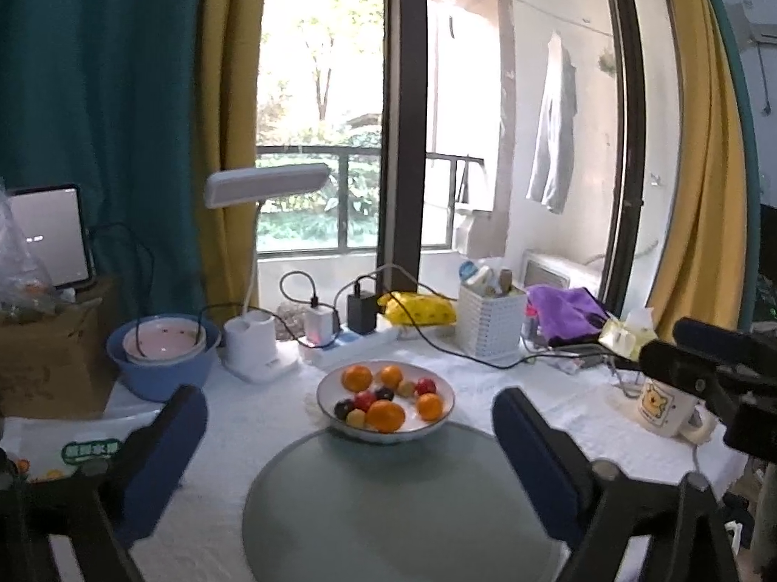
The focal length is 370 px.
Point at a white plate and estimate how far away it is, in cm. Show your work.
Pixel: (330, 391)
Edge pixels: (318, 402), (454, 402)
Apparent span = 454 − 318 = 136 px
Actual span ≈ 17.4 cm
Depth = focal length × actual span ÷ apparent span = 370 × 17.4 ÷ 136 = 47.3 cm
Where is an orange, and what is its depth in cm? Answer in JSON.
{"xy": [384, 416], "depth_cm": 40.5}
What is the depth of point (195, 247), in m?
0.54
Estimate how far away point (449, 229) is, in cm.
238.6
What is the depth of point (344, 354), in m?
0.60
